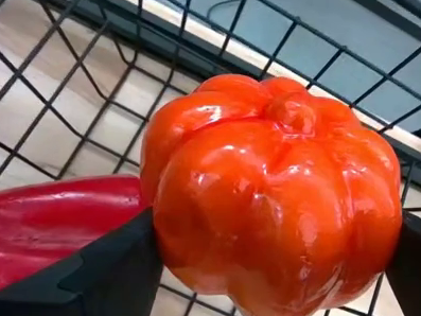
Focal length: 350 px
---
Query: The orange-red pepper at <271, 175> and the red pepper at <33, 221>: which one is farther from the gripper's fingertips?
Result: red pepper
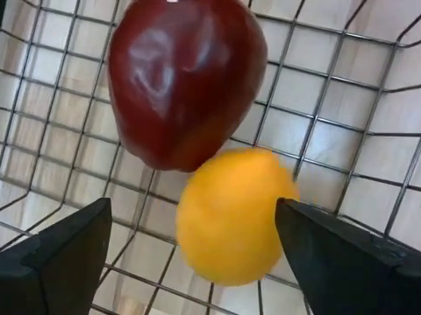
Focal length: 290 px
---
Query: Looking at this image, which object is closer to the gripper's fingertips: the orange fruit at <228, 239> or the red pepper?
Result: orange fruit
